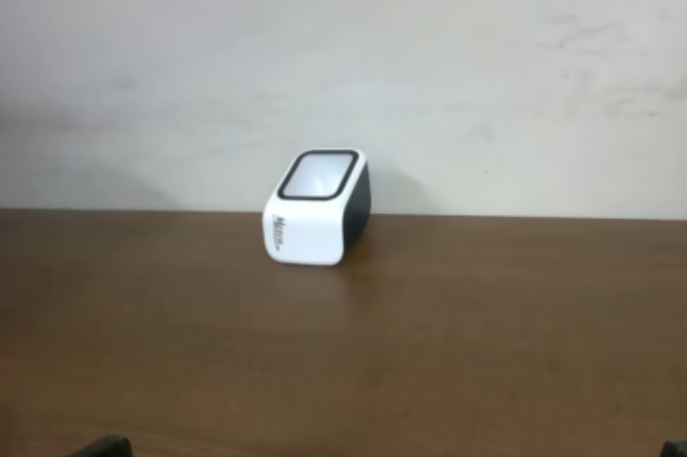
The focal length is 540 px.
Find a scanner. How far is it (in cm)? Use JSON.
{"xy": [316, 206], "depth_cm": 53.8}
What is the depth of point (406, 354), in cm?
41.2
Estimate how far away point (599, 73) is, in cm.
52.6
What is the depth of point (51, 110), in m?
0.730
